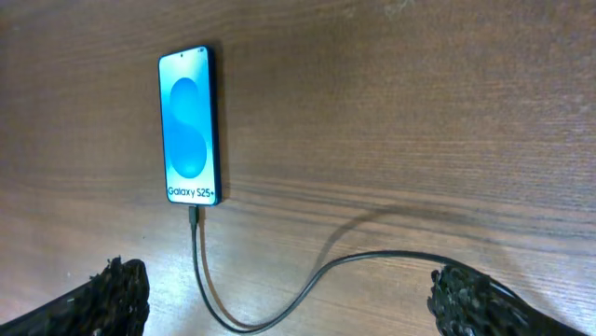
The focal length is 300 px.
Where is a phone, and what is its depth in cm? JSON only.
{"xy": [187, 66], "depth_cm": 30.4}
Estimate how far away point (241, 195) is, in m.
0.30
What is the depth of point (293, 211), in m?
0.27
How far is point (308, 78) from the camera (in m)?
0.26
